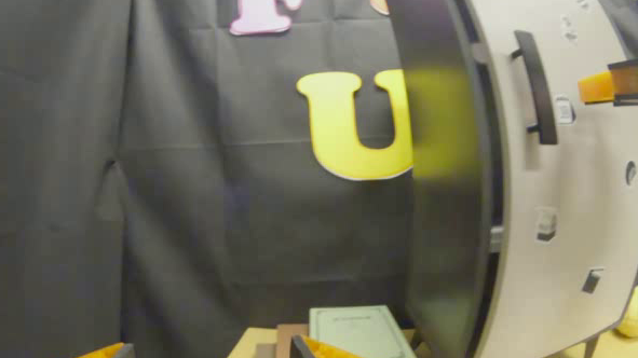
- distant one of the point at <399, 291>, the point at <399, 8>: point at <399, 291>
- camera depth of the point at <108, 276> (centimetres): 74.1
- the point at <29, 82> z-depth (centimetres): 53.6
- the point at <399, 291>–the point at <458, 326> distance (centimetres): 48.7
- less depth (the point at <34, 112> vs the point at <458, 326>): point at <458, 326>
